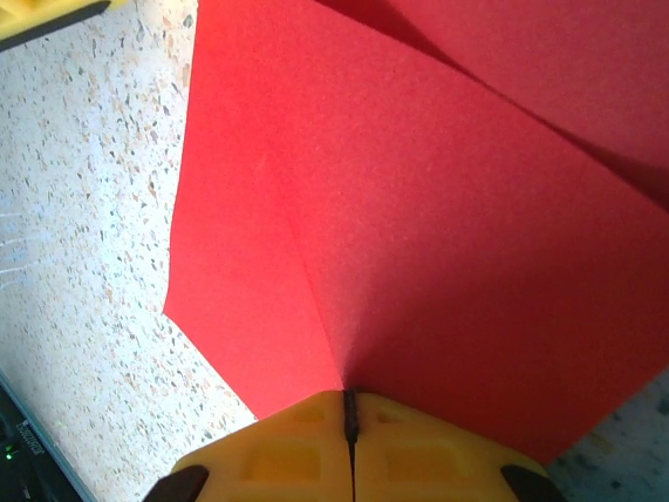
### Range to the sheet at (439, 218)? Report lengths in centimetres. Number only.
6.7

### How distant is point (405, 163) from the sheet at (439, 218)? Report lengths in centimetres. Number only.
1.0

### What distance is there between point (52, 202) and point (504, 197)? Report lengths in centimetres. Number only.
18.9

